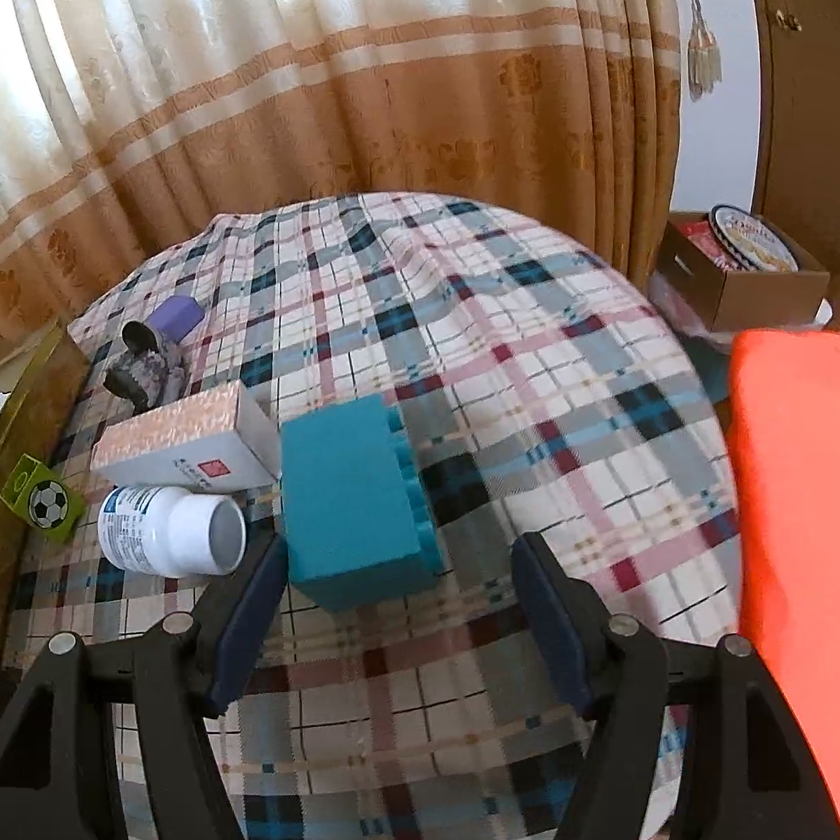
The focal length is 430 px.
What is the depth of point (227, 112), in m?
0.41
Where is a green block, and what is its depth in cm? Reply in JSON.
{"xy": [45, 496], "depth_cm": 16.3}
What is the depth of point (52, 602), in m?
0.15
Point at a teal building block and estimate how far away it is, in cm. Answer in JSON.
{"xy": [359, 533], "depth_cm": 11.2}
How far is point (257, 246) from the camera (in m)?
0.33
